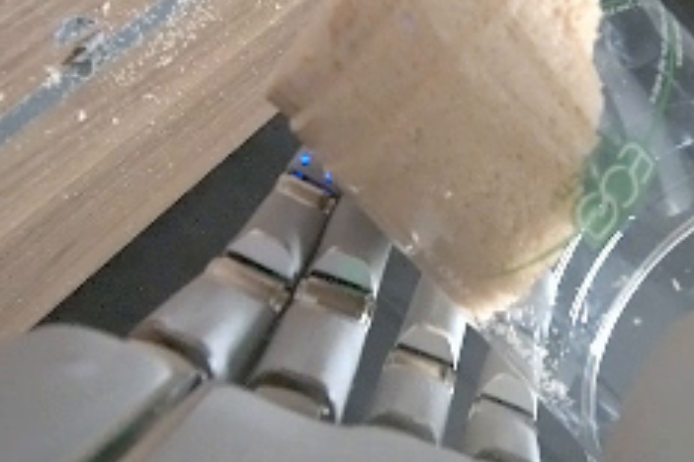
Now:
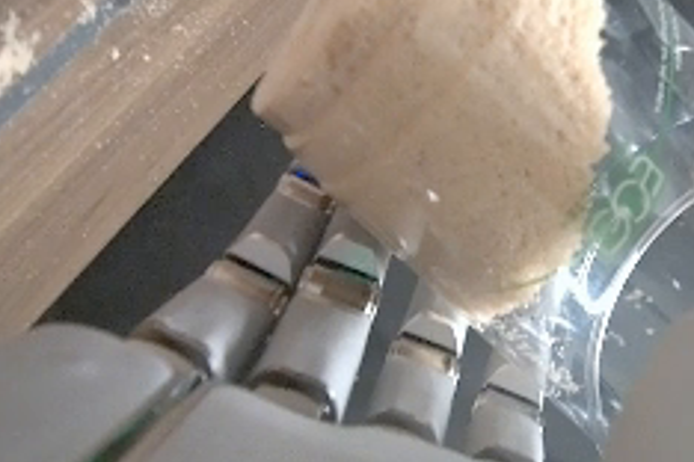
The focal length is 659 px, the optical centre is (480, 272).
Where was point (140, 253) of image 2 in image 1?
[109, 300]
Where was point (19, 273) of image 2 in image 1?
out of view
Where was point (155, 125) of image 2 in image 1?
[128, 182]
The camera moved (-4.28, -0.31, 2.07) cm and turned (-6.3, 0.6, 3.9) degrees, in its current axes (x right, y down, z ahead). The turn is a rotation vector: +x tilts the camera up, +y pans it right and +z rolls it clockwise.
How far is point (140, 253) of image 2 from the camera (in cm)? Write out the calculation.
Match in image 1: (109, 300)
Lens distortion: small
Corrected for the turn = (109, 300) rotated by (6.3, -0.6, -3.9) degrees = (100, 253)
Disparity in x = 100 − 140 = -40 px
Pixels from centre = 100 − 480 = -380 px
Depth = (focal length × move right − pixels from centre × move ahead) ÷ disparity = (659 × (-4.28) − (-380) × 2.07) ÷ (-40) = (-2820.52 − (-786.6)) ÷ (-40) = -2033.92 ÷ (-40) = 50.8 cm
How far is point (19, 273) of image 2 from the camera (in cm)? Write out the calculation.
Match in image 1: out of view, so can't triangulate
Depth by eye ≈ 37.3 cm
